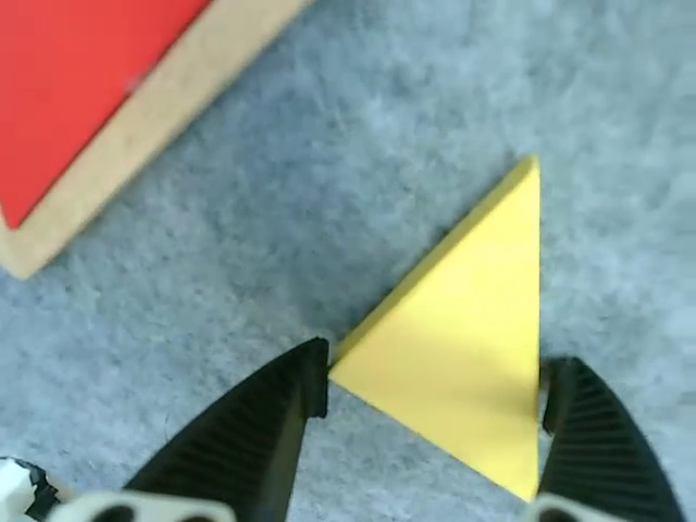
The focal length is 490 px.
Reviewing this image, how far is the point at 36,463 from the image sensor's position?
0.21m

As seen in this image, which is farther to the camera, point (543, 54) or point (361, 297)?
point (361, 297)

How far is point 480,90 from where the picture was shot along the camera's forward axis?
0.282 feet

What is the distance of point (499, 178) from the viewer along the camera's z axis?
0.09m

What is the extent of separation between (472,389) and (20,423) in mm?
181

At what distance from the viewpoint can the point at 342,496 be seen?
0.17m

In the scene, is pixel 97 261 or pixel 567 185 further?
pixel 97 261

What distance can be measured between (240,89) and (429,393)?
0.08 m

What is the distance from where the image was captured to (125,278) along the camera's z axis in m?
0.13

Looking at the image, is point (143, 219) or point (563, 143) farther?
point (143, 219)

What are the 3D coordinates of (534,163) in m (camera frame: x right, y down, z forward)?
(0.031, -0.017, 0.088)

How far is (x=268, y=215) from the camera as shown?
111 mm

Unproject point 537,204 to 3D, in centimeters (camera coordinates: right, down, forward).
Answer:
(3.3, -1.0, 9.0)

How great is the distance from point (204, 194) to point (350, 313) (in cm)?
4.4

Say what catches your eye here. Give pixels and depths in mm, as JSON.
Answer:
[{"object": "red triangle", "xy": [76, 76], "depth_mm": 90}, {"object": "yellow triangle", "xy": [468, 338], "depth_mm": 106}]

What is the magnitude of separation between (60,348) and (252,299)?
7.7 cm

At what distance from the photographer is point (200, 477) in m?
0.08

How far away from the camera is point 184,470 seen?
0.265ft
